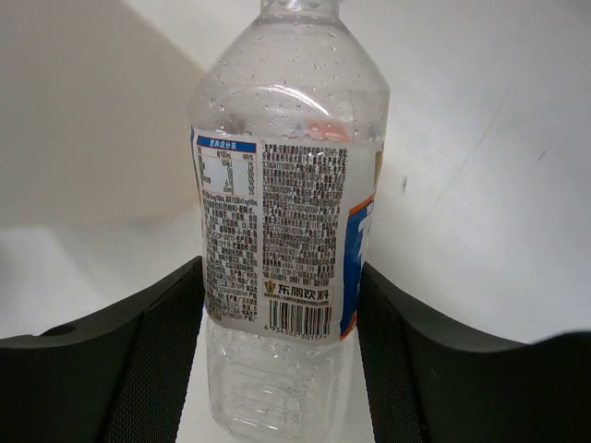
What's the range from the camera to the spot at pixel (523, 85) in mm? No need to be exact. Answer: 271
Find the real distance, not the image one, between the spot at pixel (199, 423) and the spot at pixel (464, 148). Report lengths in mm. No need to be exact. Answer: 348
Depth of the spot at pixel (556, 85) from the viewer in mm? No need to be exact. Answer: 265
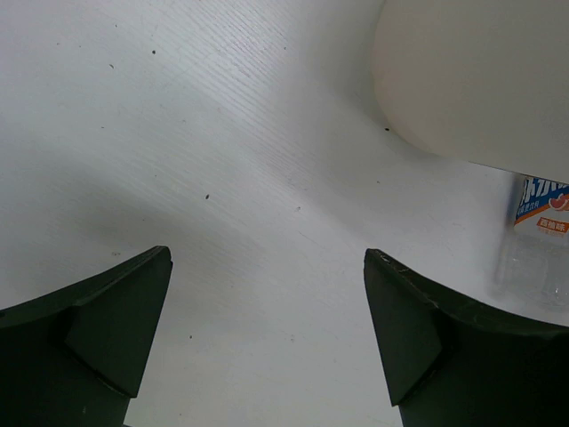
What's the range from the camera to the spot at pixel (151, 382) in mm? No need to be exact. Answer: 292
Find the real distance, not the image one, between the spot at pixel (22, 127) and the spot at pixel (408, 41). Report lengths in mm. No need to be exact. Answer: 254
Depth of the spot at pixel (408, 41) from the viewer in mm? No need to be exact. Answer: 224
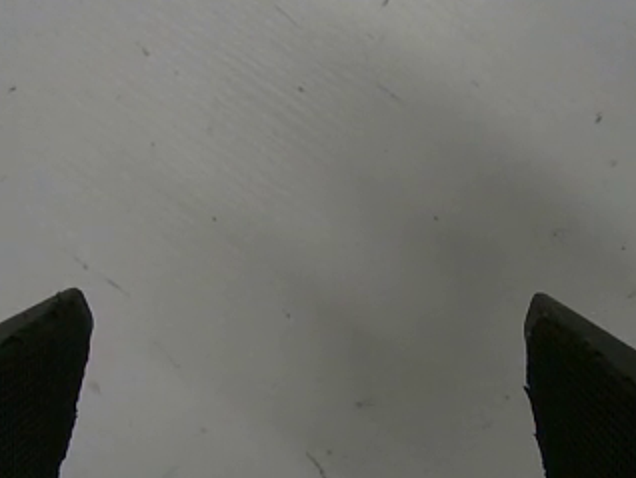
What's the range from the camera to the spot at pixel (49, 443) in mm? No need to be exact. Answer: 131
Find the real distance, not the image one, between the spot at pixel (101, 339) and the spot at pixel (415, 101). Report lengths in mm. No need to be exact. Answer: 169
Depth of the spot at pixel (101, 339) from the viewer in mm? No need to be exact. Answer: 339
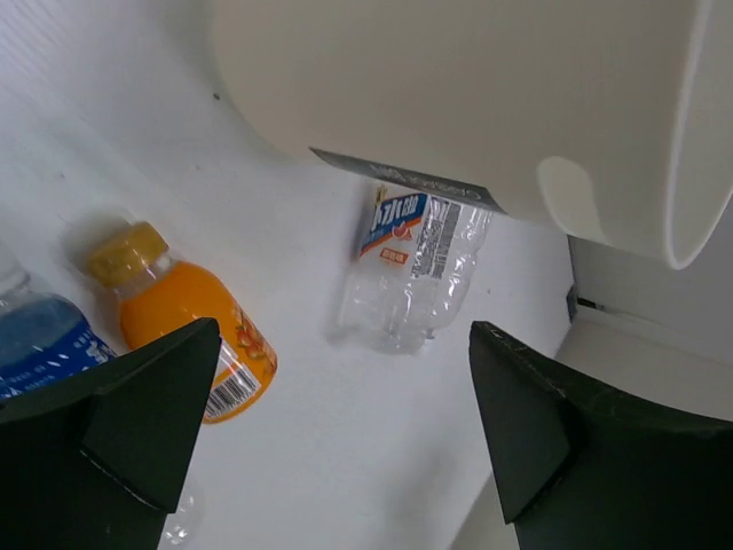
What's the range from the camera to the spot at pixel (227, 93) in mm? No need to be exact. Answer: 274
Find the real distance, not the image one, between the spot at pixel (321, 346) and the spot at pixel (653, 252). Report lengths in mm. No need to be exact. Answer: 293
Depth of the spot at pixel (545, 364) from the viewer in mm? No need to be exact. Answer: 102
